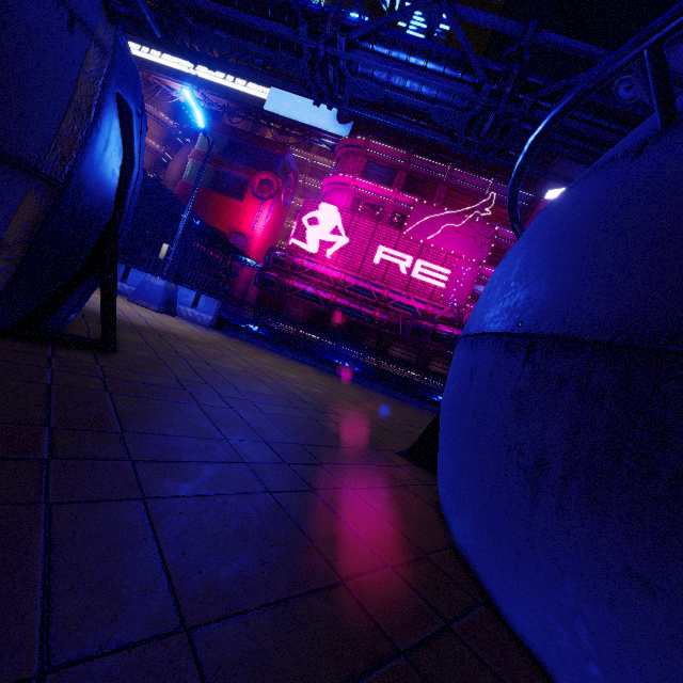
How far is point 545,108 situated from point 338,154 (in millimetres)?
38178

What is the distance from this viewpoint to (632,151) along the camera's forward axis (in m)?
2.32

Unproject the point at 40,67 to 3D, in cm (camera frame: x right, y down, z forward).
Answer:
(-252, -229, 286)

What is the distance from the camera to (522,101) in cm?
874

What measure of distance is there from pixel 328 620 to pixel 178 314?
1183cm

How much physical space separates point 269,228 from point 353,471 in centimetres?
5303

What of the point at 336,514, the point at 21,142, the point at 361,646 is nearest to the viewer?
the point at 361,646

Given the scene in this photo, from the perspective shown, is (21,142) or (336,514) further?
(21,142)

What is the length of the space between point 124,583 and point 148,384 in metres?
2.87

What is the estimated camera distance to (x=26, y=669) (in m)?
1.04

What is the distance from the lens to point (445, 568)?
8.05ft

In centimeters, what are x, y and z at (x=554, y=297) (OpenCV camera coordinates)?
(134, -28, 215)

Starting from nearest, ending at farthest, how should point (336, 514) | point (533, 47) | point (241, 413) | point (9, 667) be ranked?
point (9, 667)
point (336, 514)
point (241, 413)
point (533, 47)

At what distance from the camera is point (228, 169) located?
4891 centimetres

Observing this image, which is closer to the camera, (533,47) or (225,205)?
(225,205)

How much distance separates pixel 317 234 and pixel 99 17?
3655cm

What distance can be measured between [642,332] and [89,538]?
274 cm

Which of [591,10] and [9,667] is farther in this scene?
[591,10]

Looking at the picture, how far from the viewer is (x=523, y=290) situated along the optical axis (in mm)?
2520

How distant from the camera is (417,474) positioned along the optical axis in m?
4.35

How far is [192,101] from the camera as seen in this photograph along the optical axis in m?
9.63

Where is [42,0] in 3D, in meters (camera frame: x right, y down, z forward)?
(-2.49, -2.84, 2.84)

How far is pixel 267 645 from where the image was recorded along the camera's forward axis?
140 cm
